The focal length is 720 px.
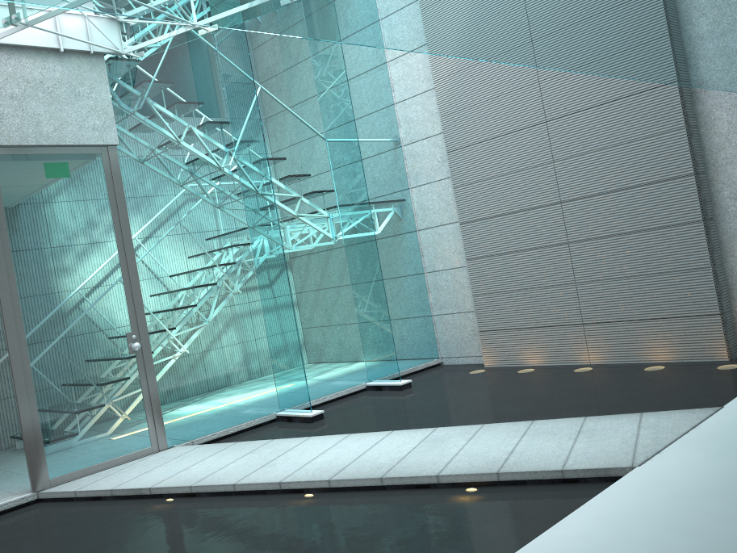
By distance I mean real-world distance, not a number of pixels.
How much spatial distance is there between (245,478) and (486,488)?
1.28 m

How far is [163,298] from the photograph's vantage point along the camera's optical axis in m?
4.85

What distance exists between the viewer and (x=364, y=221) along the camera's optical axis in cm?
583

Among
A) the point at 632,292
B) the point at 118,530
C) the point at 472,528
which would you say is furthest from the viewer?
the point at 632,292

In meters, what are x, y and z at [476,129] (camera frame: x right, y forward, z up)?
(0.89, 5.87, 1.21)

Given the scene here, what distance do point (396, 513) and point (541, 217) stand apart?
321cm

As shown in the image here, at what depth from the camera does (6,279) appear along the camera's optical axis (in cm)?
417

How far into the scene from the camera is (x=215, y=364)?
200 inches

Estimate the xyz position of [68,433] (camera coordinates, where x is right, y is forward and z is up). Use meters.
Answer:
(-1.82, 4.33, -0.95)

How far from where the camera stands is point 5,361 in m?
5.95

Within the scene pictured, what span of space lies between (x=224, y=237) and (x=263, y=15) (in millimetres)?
3561

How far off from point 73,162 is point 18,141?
0.35 meters

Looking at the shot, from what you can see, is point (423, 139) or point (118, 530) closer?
point (118, 530)

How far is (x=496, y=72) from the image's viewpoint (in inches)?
222

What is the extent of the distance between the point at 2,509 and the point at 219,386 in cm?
155

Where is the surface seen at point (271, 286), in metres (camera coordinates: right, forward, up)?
(-0.72, 5.28, -0.08)

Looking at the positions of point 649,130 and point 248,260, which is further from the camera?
point 248,260

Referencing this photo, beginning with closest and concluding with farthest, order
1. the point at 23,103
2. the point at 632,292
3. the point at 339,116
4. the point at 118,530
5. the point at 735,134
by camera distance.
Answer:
the point at 118,530
the point at 23,103
the point at 735,134
the point at 632,292
the point at 339,116

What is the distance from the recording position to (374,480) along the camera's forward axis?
3.28m

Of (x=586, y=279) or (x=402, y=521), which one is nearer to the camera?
(x=402, y=521)

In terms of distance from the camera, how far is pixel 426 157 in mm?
6509

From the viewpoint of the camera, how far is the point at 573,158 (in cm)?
528

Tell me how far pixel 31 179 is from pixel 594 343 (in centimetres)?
404
